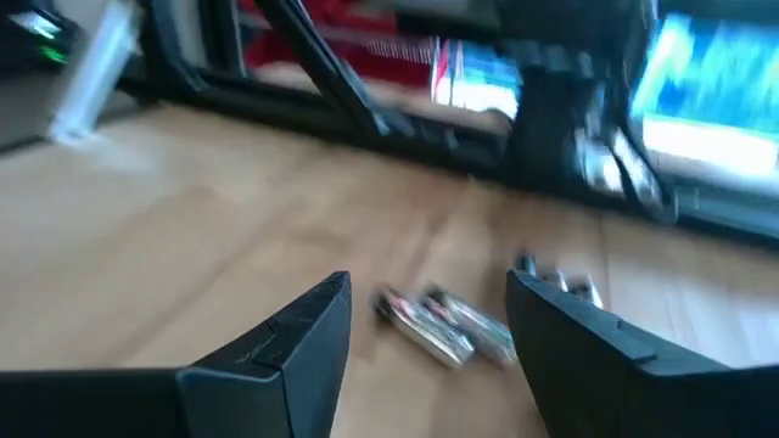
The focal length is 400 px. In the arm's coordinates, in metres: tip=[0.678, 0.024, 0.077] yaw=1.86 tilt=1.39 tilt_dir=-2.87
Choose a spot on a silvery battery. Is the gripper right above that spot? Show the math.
Silvery battery: at (442, 340)
Spot straight below the gripper: (404, 429)
Gap right in the image ≈ 0.015 m
Gap up in the image ≈ 0.034 m
Image right, in the arm's axes = (cos(yaw), sin(yaw)) = (cos(1.86), sin(1.86)) = (-0.285, 0.958)
Image up, in the arm's axes = (-sin(yaw), cos(yaw)) = (-0.958, -0.285)
Move = gap right × image right + gap up × image up = 0.015 × (-0.285, 0.958) + 0.034 × (-0.958, -0.285) = (-0.037, 0.005) m
Goal = tip + move = (0.678, 0.024) + (-0.037, 0.005) = (0.641, 0.029) m
Length of the move = √((-0.037)² + 0.005²) = 0.037 m
Lined up (within 0.02 m)? 0.037 ≥ 0.02, so no
